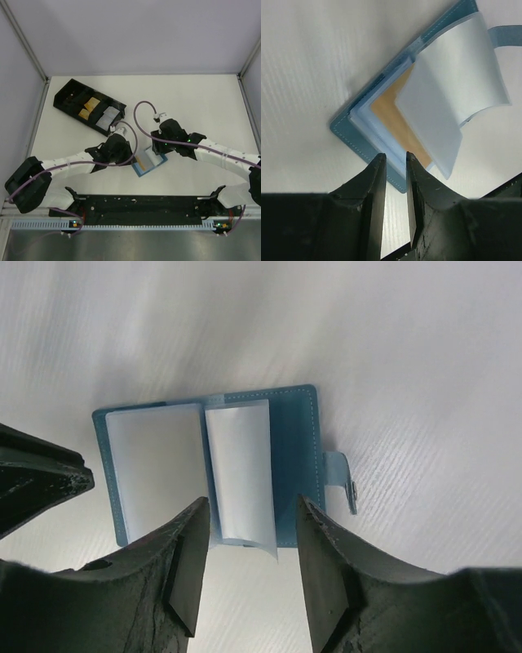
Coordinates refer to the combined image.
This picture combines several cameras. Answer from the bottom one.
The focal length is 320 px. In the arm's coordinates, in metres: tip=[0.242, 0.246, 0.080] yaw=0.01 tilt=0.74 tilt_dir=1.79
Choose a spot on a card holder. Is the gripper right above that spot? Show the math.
Card holder: at (293, 449)
Where the gripper would land: (271, 477)
Offset right in the image ≈ 0.014 m
Offset up in the image ≈ 0.019 m
Image right, in the arm's axes = (cos(yaw), sin(yaw)) = (cos(0.01), sin(0.01)) = (1.000, 0.010)
Image up, in the arm's axes = (-sin(yaw), cos(yaw)) = (-0.010, 1.000)
Move = offset right × image right + offset up × image up = 0.014 × (1.000, 0.010) + 0.019 × (-0.010, 1.000) = (0.014, 0.019) m
New position = tip + move = (0.242, 0.246) + (0.014, 0.019) = (0.256, 0.265) m
Distance to move = √(0.014² + 0.019²) = 0.024 m
Lined up (within 0.02 m)? 0.024 ≥ 0.02, so no
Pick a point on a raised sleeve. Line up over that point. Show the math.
Raised sleeve: at (240, 473)
Where the gripper would land: (271, 477)
Offset right in the image ≈ -0.020 m
Offset up in the image ≈ 0.002 m
Image right, in the arm's axes = (cos(yaw), sin(yaw)) = (cos(0.01), sin(0.01)) = (1.000, 0.010)
Image up, in the arm's axes = (-sin(yaw), cos(yaw)) = (-0.010, 1.000)
Move = offset right × image right + offset up × image up = -0.020 × (1.000, 0.010) + 0.002 × (-0.010, 1.000) = (-0.020, 0.002) m
New position = tip + move = (0.242, 0.246) + (-0.020, 0.002) = (0.222, 0.248) m
Distance to move = √((-0.020)² + 0.002²) = 0.02010 m
Already lined up (within 0.02 m)? 0.02010 ≥ 0.02, so no
